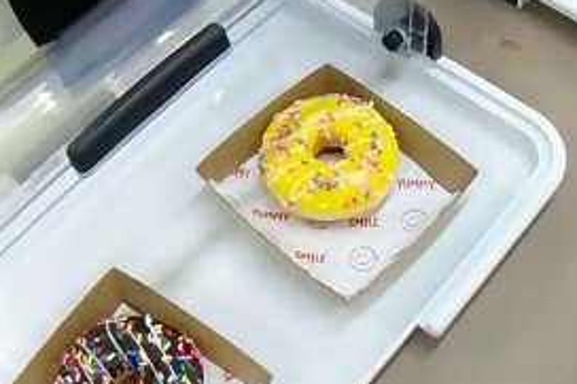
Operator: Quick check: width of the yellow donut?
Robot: 9.0 centimeters
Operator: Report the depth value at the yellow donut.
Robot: 49.1 centimeters
